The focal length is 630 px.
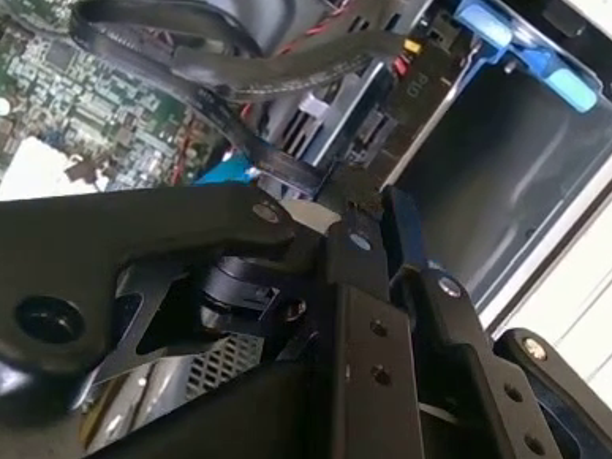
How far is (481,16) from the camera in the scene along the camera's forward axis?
166 mm

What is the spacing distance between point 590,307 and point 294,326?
1.100ft

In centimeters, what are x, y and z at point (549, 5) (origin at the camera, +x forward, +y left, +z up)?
(16.8, -6.7, 6.2)

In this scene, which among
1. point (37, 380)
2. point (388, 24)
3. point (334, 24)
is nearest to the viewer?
point (37, 380)

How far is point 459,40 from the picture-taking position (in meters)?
0.18

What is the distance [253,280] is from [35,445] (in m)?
0.04

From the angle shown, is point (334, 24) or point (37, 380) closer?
point (37, 380)

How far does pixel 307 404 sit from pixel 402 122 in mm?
121

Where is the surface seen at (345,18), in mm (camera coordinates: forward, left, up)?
(228, -15, 77)

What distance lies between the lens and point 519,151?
0.766ft

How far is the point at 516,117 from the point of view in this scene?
248mm

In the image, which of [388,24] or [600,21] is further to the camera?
[388,24]

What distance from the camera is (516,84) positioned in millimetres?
261

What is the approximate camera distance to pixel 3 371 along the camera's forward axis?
0.214 feet

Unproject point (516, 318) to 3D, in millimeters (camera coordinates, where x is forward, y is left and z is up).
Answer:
(393, -135, -57)

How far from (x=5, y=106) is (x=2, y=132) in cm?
1.4

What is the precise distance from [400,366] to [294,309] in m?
0.03

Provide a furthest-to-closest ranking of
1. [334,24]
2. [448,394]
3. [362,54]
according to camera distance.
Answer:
[334,24] > [362,54] > [448,394]

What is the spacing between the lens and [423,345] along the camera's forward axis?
11.0 centimetres

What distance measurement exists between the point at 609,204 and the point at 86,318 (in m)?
0.36

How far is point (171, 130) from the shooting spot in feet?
1.04

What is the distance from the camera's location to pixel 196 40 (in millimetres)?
303

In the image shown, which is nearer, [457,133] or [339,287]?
[339,287]
